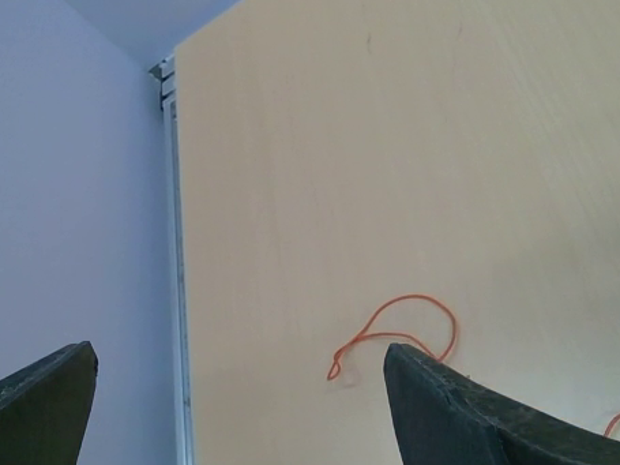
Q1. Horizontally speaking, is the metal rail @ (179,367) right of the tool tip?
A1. No

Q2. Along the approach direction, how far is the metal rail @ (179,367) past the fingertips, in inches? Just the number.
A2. 6.8

